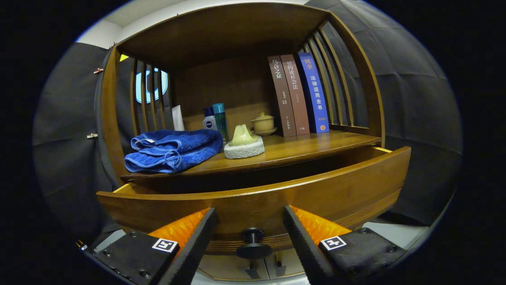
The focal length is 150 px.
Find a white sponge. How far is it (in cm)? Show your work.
Pixel: (243, 151)
Edges: (224, 153), (263, 144)
Span in pixels = sqrt((263 - 224)^2 + (153 - 144)^2) = 40 px
True span ≈ 7.0 cm
Depth = focal length * true span / span in pixels = 150 * 7.0 / 40 = 26.2 cm
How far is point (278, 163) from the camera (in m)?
0.210
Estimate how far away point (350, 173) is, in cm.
12.9
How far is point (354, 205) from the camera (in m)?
0.133
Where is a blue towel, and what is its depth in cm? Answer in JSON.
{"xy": [172, 151], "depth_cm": 21.7}
